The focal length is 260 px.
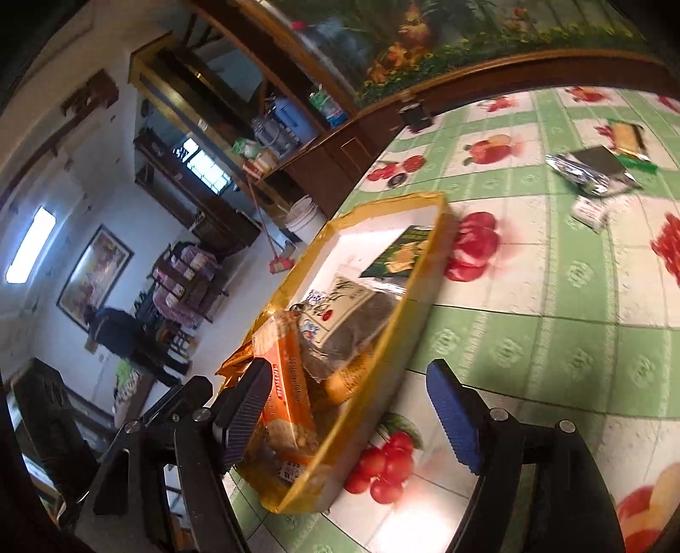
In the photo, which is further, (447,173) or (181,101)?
(181,101)

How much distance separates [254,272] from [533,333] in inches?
115.89

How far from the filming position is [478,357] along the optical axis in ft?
0.520

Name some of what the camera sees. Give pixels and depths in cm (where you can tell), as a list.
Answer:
- small white pack [588,212]
- tray [420,276]: 18.3 cm

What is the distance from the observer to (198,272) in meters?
2.813

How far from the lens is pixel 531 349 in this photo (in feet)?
0.446

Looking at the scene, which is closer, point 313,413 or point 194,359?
point 313,413

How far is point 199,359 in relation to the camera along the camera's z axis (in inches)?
97.83

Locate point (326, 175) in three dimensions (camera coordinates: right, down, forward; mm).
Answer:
(-123, -712, 1468)

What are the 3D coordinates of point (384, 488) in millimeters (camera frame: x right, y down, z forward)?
(25, 131, 138)

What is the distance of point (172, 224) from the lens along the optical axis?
4.004 m

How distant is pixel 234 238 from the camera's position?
3559 millimetres

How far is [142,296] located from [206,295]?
6.768 ft

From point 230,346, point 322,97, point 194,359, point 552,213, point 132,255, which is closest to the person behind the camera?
point 552,213

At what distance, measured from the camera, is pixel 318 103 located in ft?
3.885

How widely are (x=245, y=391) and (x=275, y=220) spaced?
97.46 inches

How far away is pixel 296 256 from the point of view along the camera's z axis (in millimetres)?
2332

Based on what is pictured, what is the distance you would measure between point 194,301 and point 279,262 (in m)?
1.434
